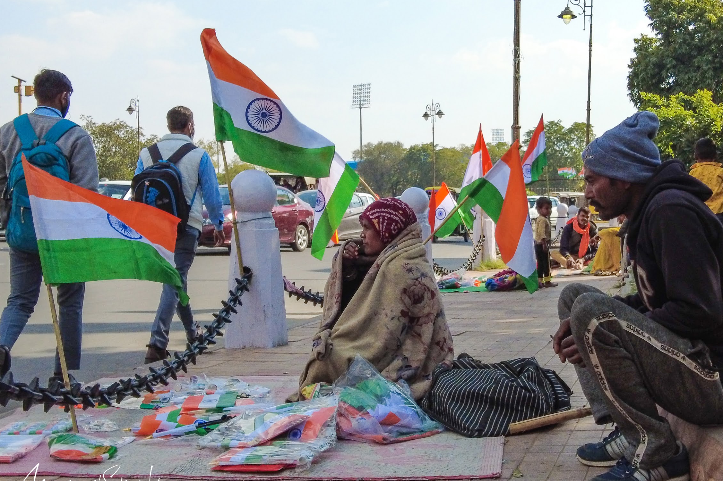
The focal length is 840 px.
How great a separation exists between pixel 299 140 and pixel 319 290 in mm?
6296

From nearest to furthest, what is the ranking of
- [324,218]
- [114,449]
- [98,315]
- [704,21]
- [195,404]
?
[114,449], [195,404], [324,218], [98,315], [704,21]

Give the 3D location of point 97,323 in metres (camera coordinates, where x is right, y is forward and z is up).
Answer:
(-2.83, 8.98, -0.89)

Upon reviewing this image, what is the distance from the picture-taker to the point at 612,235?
14648 mm

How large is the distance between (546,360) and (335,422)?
243 cm

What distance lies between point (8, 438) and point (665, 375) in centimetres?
309

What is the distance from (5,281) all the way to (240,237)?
717 cm

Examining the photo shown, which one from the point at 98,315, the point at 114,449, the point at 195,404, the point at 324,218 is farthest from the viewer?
the point at 98,315

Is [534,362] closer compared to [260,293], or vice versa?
[534,362]

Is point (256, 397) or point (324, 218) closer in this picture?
point (256, 397)

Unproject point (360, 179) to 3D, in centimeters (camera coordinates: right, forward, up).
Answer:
(-1, 744, 55)

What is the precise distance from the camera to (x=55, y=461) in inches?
152

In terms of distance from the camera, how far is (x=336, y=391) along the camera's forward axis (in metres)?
4.44

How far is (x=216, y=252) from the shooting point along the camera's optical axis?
2000cm

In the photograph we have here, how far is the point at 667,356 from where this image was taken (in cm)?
296

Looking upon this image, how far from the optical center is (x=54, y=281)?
13.8 ft

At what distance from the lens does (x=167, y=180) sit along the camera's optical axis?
20.6 ft

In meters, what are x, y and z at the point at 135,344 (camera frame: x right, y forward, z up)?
(-2.07, 7.67, -0.96)

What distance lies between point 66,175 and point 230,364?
1.96 m

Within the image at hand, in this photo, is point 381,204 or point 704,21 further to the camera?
point 704,21

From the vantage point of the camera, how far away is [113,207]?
4383 millimetres

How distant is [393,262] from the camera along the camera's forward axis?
4793mm

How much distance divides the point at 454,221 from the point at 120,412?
721 centimetres
